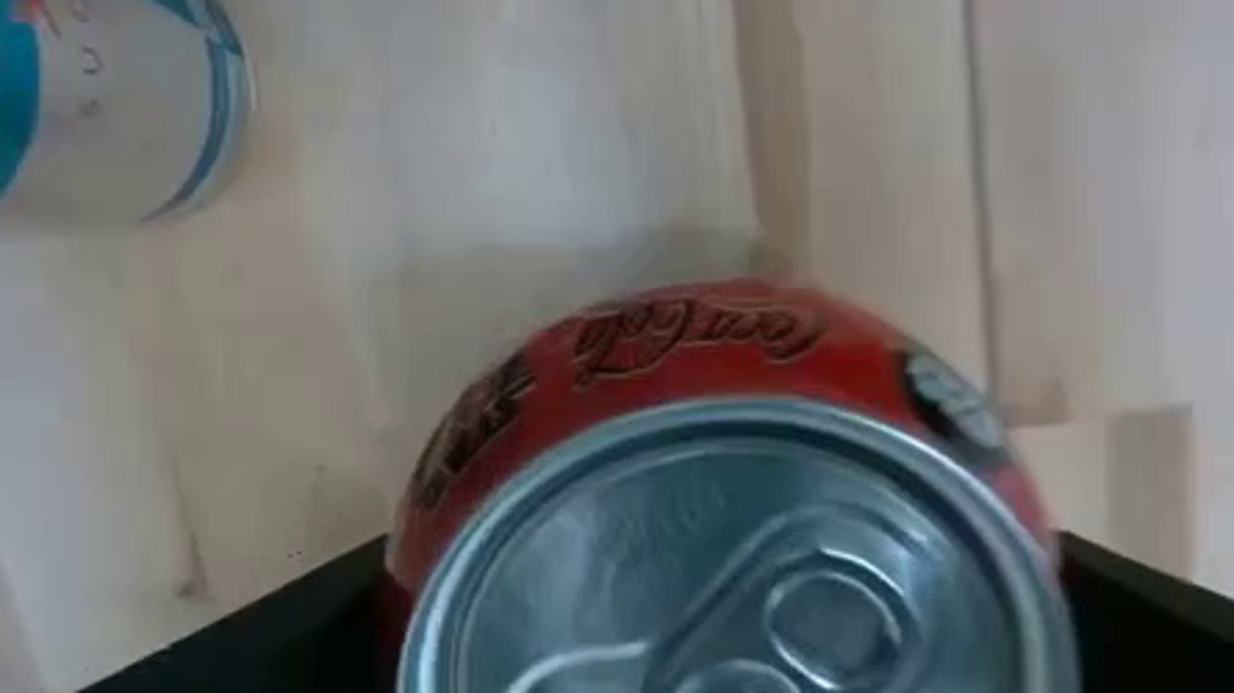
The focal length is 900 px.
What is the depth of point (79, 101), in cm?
12.1
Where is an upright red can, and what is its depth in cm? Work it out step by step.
Pixel: (727, 638)
Opposite edges: (397, 605), (1063, 605)
Apparent size = 1063 - 397 = 666 px
Real size: about 5.2 cm
Distance from the camera = focal length * real size / apparent size = 900 * 5.2 / 666 = 7.0 cm
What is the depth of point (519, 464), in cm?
6.8
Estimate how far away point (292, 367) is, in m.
0.187
